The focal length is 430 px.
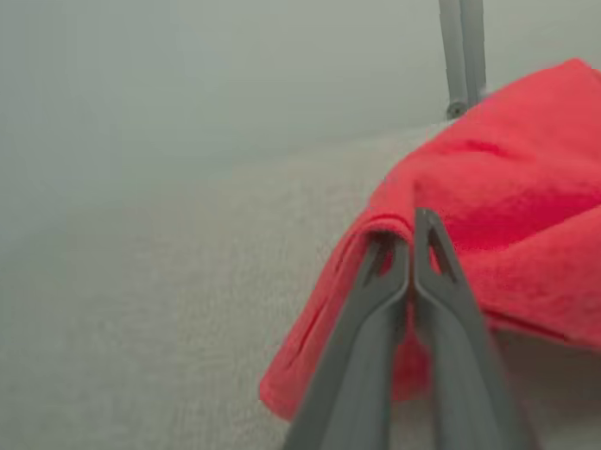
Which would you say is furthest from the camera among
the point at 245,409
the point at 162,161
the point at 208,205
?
the point at 162,161

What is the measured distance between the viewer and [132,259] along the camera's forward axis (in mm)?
377

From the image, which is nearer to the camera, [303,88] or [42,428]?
[42,428]

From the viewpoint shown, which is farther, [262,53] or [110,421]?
[262,53]

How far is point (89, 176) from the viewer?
747 mm

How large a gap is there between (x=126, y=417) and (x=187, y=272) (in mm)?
110

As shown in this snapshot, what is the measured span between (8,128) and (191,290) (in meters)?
0.552

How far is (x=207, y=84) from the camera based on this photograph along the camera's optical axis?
2.134 feet

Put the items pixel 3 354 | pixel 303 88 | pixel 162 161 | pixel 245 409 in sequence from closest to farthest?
pixel 245 409, pixel 3 354, pixel 303 88, pixel 162 161

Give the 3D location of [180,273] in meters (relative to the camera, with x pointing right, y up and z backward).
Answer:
(-0.084, -0.035, -0.336)

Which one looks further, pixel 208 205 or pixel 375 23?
pixel 375 23

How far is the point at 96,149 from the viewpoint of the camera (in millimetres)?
720

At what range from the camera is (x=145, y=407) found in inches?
9.77

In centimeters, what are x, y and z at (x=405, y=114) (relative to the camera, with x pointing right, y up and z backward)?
(16.9, 18.2, -66.7)

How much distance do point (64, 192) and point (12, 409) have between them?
547 millimetres

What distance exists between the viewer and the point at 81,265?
1.310 feet

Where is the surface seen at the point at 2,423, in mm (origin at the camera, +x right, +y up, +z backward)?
(-167, -113, -279)

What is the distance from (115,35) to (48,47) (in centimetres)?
9.1

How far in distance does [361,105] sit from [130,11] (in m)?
0.336

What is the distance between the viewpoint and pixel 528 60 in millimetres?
611

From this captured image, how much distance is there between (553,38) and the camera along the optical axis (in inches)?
23.10

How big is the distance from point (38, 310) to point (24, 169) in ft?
1.534

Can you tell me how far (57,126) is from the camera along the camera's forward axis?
0.697m
